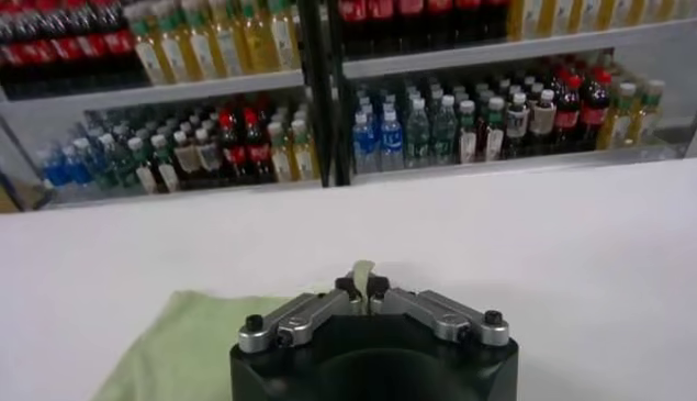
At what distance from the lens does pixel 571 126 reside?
3.357 feet

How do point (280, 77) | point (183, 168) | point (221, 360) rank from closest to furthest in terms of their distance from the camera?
point (221, 360)
point (280, 77)
point (183, 168)

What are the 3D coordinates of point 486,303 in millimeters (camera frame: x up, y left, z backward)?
(-59, -79, -206)

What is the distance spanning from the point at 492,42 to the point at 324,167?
557 millimetres

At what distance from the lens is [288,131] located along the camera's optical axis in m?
1.08

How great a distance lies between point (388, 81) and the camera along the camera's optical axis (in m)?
1.19

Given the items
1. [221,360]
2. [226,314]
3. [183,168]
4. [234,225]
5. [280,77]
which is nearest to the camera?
[221,360]

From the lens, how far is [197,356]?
0.661 ft

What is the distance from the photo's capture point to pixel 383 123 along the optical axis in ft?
3.44

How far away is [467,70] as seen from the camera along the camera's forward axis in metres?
1.18

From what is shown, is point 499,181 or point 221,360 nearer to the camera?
point 221,360

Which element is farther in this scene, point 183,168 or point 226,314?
point 183,168

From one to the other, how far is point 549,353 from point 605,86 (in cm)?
106.2

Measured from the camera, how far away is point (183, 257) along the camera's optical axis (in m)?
0.27

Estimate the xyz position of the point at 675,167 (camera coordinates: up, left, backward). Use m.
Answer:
(0.027, -0.268, -0.292)

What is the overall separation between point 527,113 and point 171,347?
3.447 ft

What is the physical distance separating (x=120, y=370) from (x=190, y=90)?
3.046 ft

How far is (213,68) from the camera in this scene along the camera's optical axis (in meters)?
0.99

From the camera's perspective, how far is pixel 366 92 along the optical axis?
119.5 cm

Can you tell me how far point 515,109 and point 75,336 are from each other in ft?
3.49

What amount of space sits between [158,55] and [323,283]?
0.99 metres

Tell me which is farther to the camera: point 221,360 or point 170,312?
point 170,312

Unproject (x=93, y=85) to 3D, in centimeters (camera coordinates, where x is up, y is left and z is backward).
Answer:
(32.3, 71.4, -102.4)
